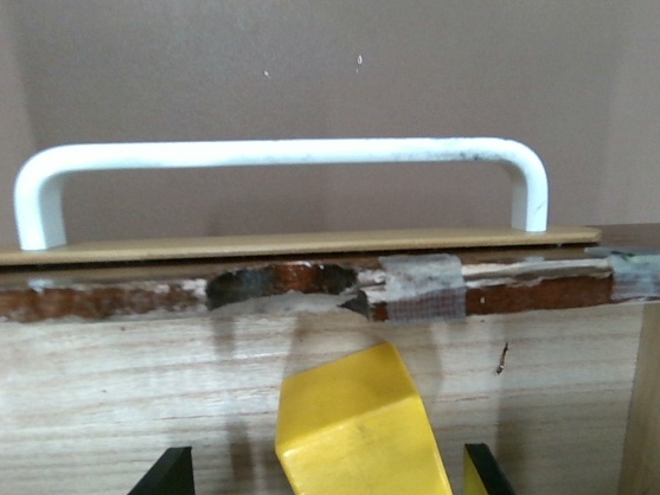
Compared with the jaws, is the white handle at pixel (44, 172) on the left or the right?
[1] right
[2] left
2
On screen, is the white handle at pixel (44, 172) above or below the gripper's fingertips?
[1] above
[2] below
1
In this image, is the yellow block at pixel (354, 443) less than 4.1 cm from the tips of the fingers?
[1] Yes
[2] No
1
